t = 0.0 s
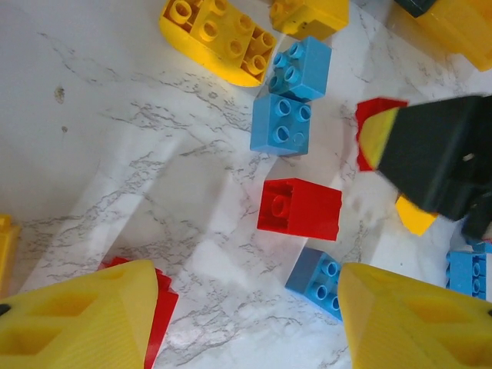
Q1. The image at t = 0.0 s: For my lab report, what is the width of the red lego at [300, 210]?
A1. 31 millimetres

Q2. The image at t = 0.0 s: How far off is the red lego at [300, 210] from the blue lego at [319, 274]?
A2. 51 millimetres

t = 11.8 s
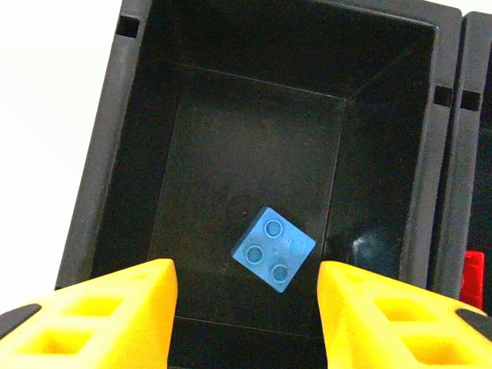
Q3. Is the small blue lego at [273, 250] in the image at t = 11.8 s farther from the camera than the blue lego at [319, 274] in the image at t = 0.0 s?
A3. No

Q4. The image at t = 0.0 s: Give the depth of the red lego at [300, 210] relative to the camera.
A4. 169 millimetres

